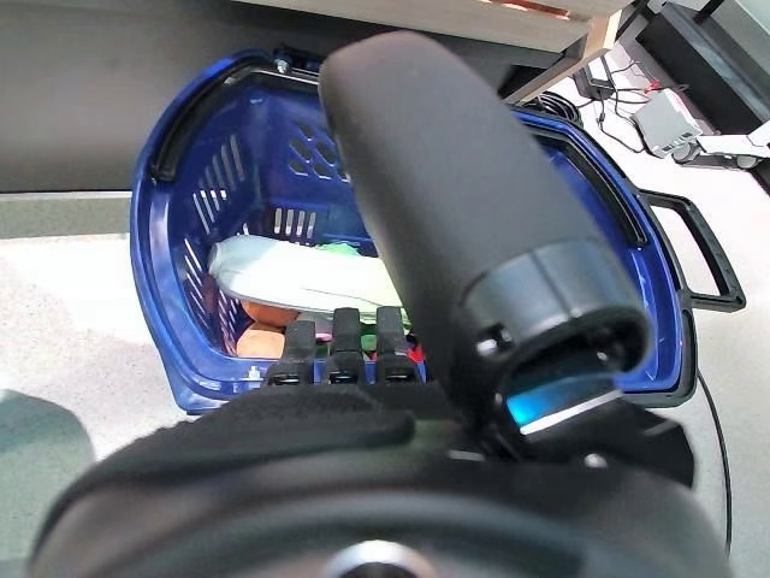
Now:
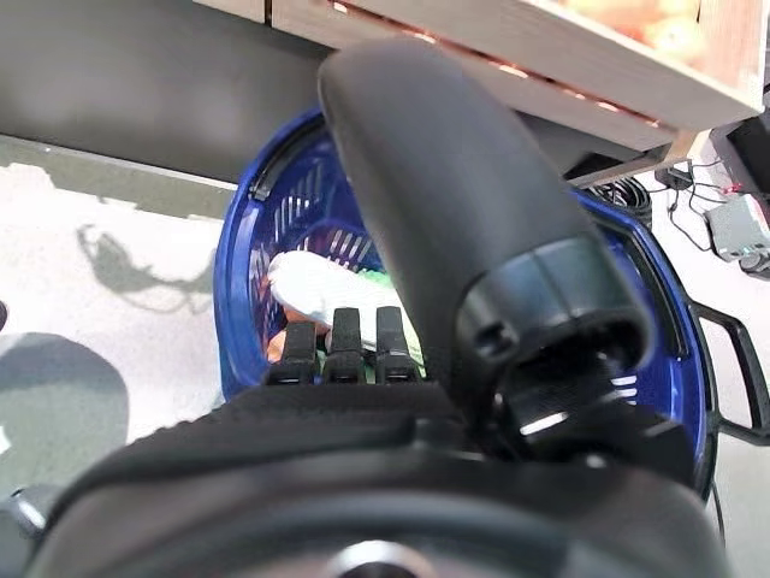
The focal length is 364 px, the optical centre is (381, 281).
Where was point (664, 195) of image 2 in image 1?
[591, 108]
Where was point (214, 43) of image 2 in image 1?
[75, 27]
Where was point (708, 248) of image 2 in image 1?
[641, 150]
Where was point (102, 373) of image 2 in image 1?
[65, 425]
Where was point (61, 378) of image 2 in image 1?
[19, 442]
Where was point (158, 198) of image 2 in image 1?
[72, 225]
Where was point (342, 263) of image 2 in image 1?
[293, 242]
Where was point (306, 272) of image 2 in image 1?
[249, 257]
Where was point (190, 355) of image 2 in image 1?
[156, 381]
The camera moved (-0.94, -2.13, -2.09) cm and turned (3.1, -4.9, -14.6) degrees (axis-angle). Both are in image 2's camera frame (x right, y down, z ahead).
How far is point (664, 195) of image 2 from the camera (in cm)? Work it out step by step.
In image 1: (591, 108)
Lens distortion: small
Without the rotation = (591, 108) rotated by (-3.1, 4.9, 14.6) degrees = (666, 186)
Disparity in y = 186 − 195 = -9 px, too small to triangulate
Depth ≈ 105.6 cm
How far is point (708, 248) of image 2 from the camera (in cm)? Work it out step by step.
In image 1: (641, 150)
Lens distortion: small
Without the rotation = (641, 150) rotated by (-3.1, 4.9, 14.6) degrees = (711, 240)
Disparity in y = 240 − 248 = -8 px, too small to triangulate
Depth ≈ 102.4 cm
